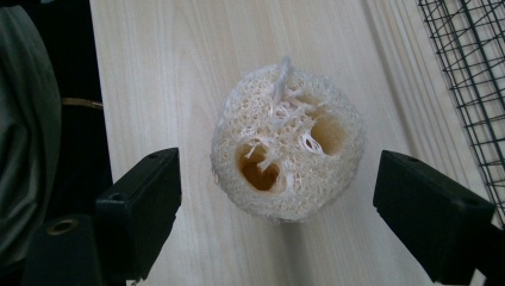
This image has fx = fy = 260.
Q: Do you know how wide the pale loofah sponge is (cm)? A rough figure will do.
A: 6
